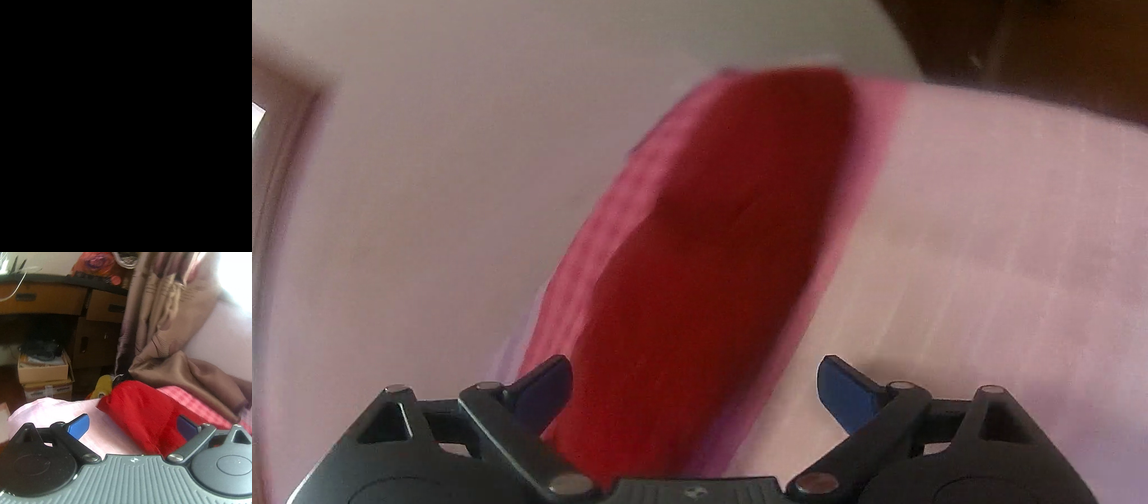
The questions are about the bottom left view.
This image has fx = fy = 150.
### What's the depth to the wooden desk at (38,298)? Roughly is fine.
0.46 m

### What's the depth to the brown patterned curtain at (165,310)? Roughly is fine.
0.45 m

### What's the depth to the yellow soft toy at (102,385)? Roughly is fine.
0.76 m

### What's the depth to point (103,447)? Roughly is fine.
0.16 m

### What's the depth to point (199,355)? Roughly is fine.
0.54 m

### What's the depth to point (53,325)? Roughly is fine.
0.78 m

